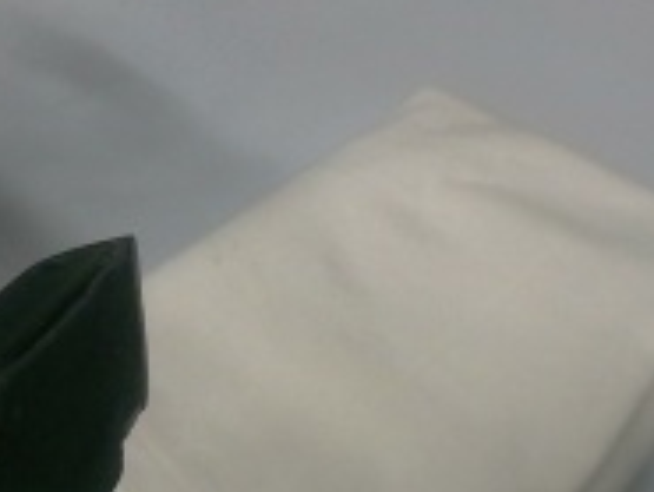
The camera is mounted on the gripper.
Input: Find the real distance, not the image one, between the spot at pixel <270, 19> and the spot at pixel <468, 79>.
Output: Roughly 98mm
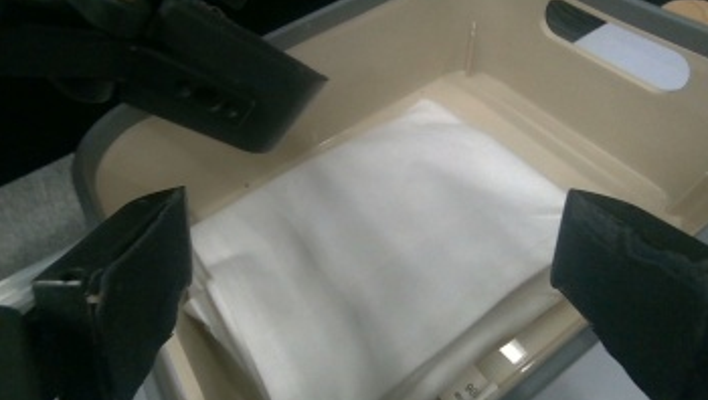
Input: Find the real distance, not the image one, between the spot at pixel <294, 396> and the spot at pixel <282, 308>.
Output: Roughly 40mm
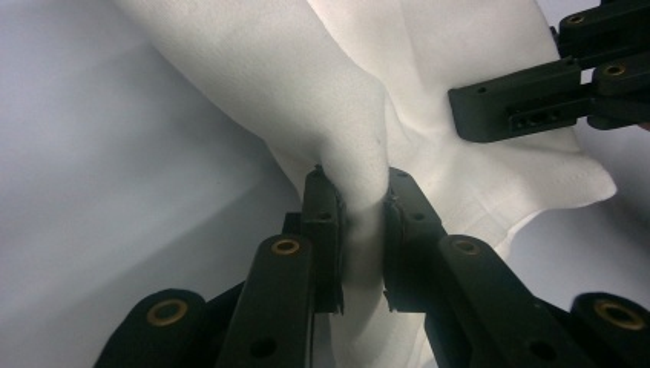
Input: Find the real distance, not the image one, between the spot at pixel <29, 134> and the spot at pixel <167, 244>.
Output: Roughly 58mm
